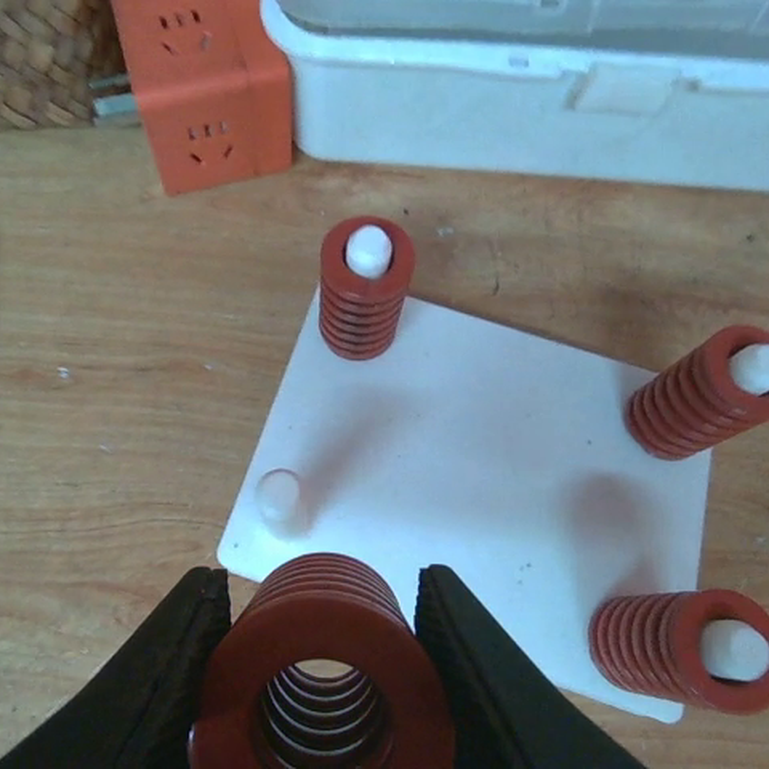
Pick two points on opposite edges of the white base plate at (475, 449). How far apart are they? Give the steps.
Physical size ≈ 15.8 cm
Edge pixels: (272, 413), (697, 562)
Size in pixels = √((697 - 272)² + (562 - 413)²) = 450 px
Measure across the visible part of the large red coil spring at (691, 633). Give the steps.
Physical size ≈ 3.0 cm
Edge pixels: (679, 701), (700, 591)
Size in pixels = √((700 - 679)² + (701 - 591)²) = 112 px
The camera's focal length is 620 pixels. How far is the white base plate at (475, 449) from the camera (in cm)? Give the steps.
Depth = focal length · physical size / size in pixels = 620 · 15.8 / 450 = 21.8 cm
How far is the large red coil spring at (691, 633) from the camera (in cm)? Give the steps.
Depth = focal length · physical size / size in pixels = 620 · 3.0 / 112 = 16.6 cm
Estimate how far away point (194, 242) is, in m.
0.272
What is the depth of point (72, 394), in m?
0.246
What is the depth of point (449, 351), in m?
0.240
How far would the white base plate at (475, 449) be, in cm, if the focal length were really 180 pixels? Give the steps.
Depth = focal length · physical size / size in pixels = 180 · 15.8 / 450 = 6.3 cm
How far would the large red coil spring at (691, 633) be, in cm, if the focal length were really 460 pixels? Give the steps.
Depth = focal length · physical size / size in pixels = 460 · 3.0 / 112 = 12.3 cm
